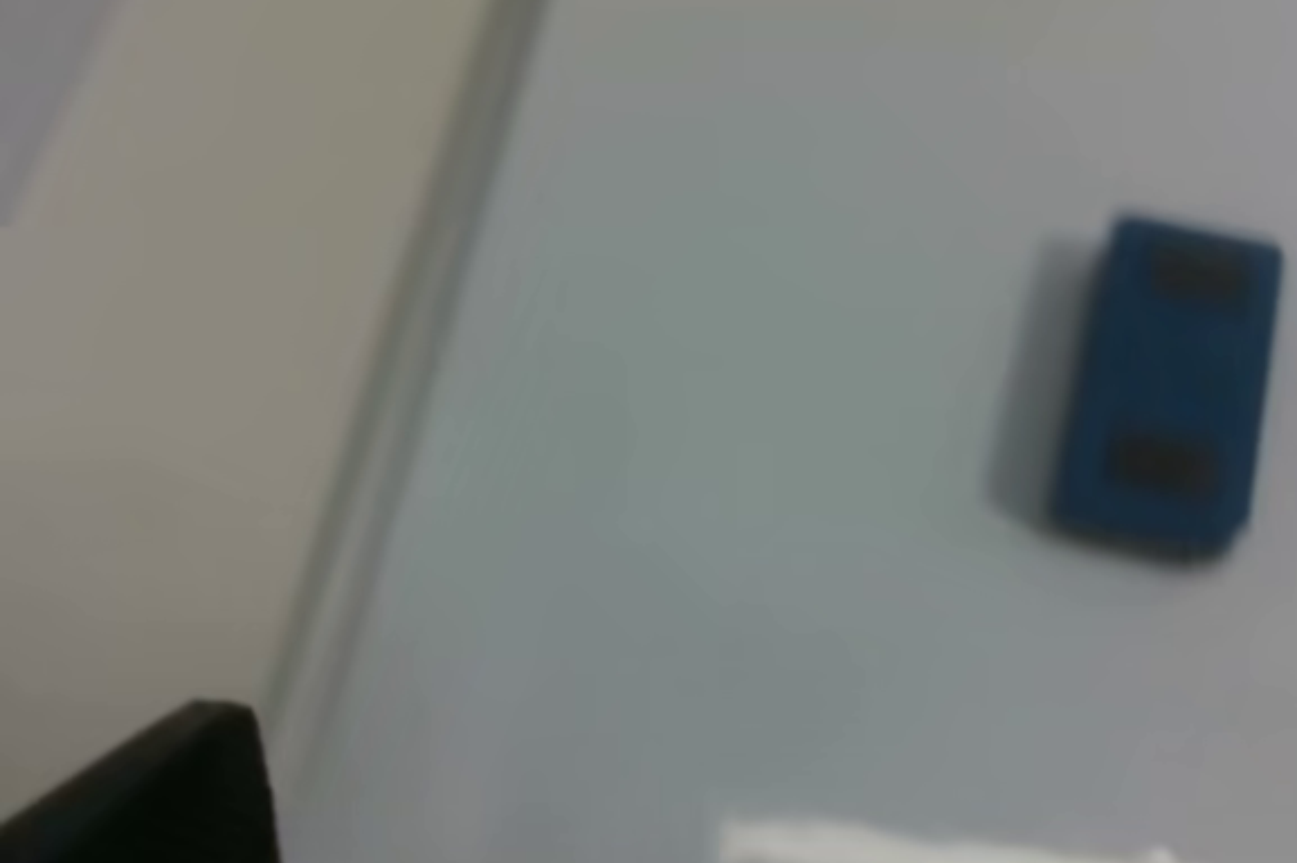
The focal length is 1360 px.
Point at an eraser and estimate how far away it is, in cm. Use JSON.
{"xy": [1174, 387], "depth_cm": 41.8}
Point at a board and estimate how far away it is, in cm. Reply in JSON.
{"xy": [742, 614], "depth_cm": 42.1}
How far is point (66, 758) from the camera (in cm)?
40.8
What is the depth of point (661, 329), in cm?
45.6
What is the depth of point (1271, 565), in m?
0.42
